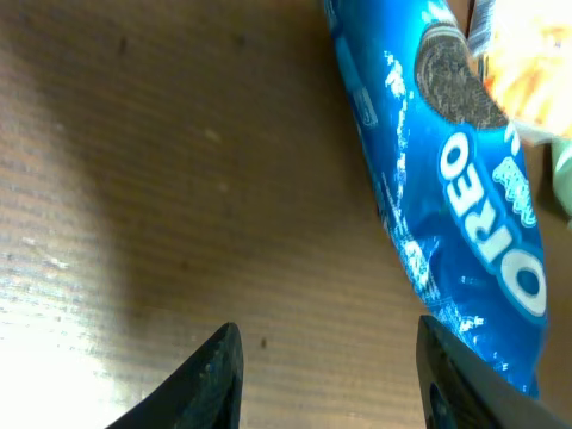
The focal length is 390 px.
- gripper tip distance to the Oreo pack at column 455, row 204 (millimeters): 74
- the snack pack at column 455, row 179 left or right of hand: right
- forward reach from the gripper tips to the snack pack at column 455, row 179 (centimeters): 5.7
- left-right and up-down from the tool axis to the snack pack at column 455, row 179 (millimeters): 47 to the right / 25 up
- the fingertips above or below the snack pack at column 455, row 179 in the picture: below
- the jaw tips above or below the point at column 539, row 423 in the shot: above
